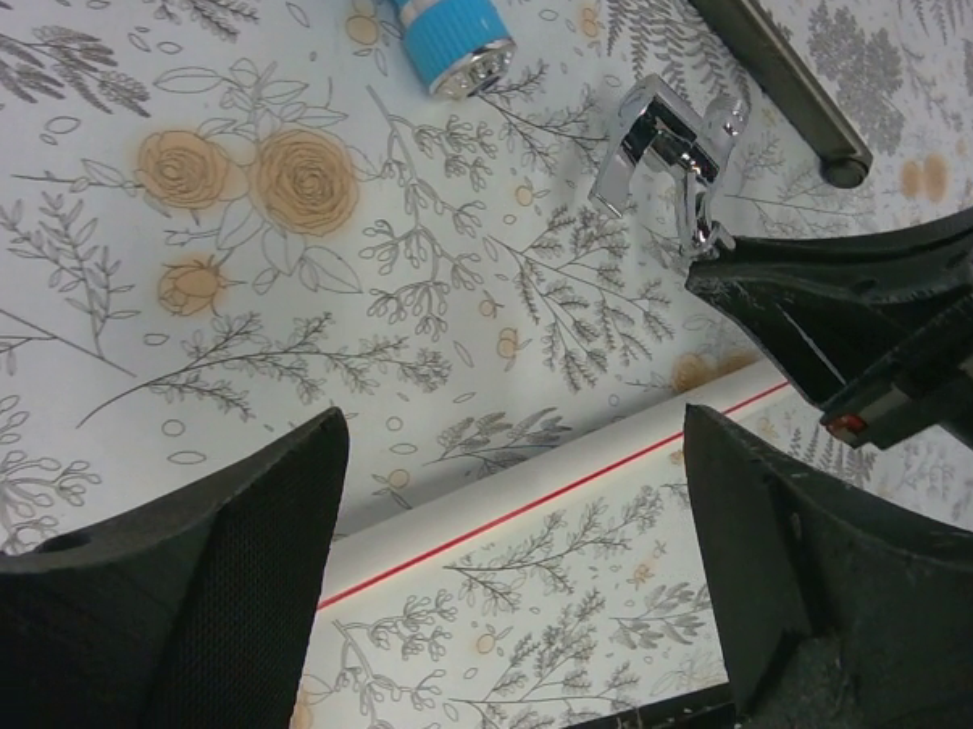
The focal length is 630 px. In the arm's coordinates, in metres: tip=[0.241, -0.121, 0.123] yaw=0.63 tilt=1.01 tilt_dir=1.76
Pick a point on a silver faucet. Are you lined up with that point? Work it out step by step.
Silver faucet: at (670, 157)
Going straight down, the gripper lands at: (353, 396)
Offset right in the picture ≈ 0.117 m
Offset up in the picture ≈ 0.099 m
Picture right, in the arm's axes = (cos(yaw), sin(yaw)) = (cos(0.63), sin(0.63)) = (0.808, 0.589)
Picture up, in the arm's axes = (-sin(yaw), cos(yaw)) = (-0.589, 0.808)
Move = offset right · picture right + offset up · picture up = 0.117 · (0.808, 0.589) + 0.099 · (-0.589, 0.808) = (0.036, 0.149) m
New position = tip + move = (0.241, -0.121) + (0.036, 0.149) = (0.277, 0.028) m
Distance to move = √(0.036² + 0.149²) = 0.153 m
Lined up (within 0.02 m)? 0.153 ≥ 0.02, so no
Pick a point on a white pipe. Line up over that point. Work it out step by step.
White pipe: at (533, 504)
Going straight down, the gripper lands at: (353, 396)
Offset right in the picture ≈ 0.066 m
Offset up in the picture ≈ -0.045 m
Picture right, in the arm's axes = (cos(yaw), sin(yaw)) = (cos(0.63), sin(0.63)) = (0.808, 0.589)
Picture up, in the arm's axes = (-sin(yaw), cos(yaw)) = (-0.589, 0.808)
Move = offset right · picture right + offset up · picture up = 0.066 · (0.808, 0.589) + (-0.045) · (-0.589, 0.808) = (0.080, 0.003) m
New position = tip + move = (0.241, -0.121) + (0.080, 0.003) = (0.321, -0.118) m
Distance to move = √(0.080² + 0.003²) = 0.080 m
Already lined up (within 0.02 m)? 0.080 ≥ 0.02, so no
